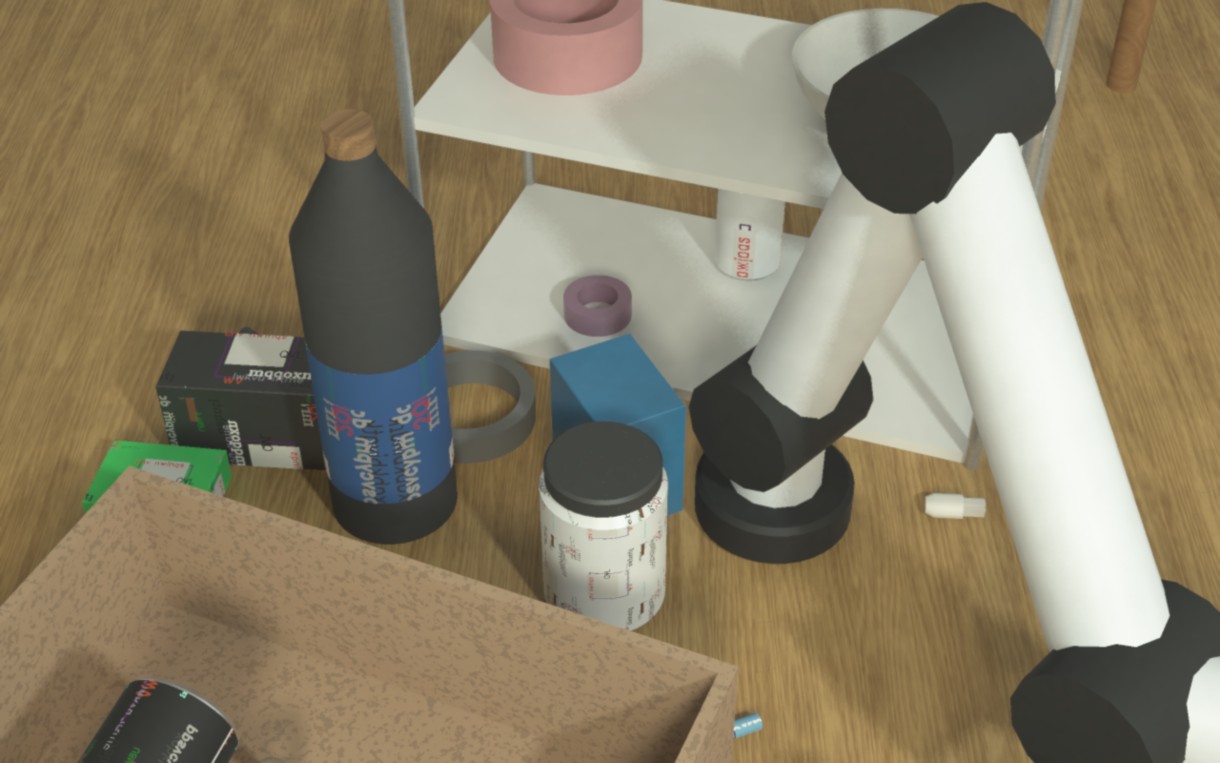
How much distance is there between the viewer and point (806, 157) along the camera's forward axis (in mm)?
1138

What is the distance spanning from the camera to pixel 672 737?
0.97m

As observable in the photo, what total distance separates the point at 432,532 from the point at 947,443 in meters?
0.37

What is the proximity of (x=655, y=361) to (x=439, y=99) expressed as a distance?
0.26 meters

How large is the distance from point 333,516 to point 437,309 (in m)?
0.20

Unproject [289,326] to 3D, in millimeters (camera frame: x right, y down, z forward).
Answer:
(-253, -43, 1329)

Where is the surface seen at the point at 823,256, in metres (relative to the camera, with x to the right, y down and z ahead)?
(0.122, -0.072, 0.964)

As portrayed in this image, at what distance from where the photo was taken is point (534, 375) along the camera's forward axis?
1.28 metres

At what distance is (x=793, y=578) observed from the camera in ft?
3.70

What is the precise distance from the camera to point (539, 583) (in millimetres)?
1127

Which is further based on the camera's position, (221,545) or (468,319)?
(468,319)

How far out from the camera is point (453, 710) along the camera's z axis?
3.429 ft

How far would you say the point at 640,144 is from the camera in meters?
1.15

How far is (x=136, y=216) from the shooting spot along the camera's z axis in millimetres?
1441

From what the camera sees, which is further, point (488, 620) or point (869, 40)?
point (869, 40)

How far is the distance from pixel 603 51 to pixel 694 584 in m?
0.38

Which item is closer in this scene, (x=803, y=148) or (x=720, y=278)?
(x=803, y=148)

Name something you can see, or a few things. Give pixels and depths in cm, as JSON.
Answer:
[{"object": "bottle", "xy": [374, 340], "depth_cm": 103.4}]
